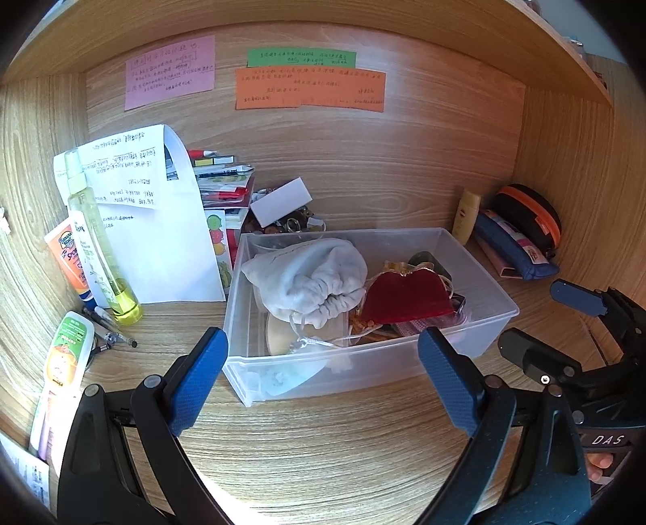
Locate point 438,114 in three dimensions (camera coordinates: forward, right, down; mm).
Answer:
(316, 185, -235)

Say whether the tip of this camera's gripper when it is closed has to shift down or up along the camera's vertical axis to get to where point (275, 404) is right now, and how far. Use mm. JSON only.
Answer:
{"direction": "down", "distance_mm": 89}

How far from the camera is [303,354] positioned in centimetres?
14.7

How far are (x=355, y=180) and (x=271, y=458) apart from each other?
366mm

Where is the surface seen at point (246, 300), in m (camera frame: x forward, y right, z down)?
(0.217, -0.070, 0.036)

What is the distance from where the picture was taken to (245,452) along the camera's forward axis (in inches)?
5.73

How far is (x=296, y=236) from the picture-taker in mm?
273

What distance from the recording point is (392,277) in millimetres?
239

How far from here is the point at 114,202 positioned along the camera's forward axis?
17.0 centimetres

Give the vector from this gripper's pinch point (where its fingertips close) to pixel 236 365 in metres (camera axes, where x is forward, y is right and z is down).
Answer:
(0.009, -0.054, 0.031)

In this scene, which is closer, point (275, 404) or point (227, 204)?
point (275, 404)

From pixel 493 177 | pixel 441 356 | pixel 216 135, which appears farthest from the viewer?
pixel 493 177

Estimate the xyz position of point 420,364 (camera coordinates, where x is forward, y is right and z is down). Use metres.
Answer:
(0.193, 0.086, 0.091)

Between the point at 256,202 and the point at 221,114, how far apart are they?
0.461 ft

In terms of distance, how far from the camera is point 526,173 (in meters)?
0.349

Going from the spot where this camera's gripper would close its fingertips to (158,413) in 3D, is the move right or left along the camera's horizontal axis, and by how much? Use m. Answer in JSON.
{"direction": "left", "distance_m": 0.046}

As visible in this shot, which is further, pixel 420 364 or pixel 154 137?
pixel 420 364

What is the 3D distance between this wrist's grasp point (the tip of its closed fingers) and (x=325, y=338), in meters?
0.047

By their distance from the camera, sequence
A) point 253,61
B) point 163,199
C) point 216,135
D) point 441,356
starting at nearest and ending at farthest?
point 441,356, point 163,199, point 253,61, point 216,135

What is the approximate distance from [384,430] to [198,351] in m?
0.168

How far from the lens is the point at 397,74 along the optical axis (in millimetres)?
273

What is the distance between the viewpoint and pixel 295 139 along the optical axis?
1.036ft

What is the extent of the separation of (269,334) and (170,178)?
166 millimetres

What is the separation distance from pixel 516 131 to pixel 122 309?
71.1cm

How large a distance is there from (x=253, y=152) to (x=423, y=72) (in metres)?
0.285

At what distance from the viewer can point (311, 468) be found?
139 millimetres

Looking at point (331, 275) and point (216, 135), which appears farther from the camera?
point (216, 135)
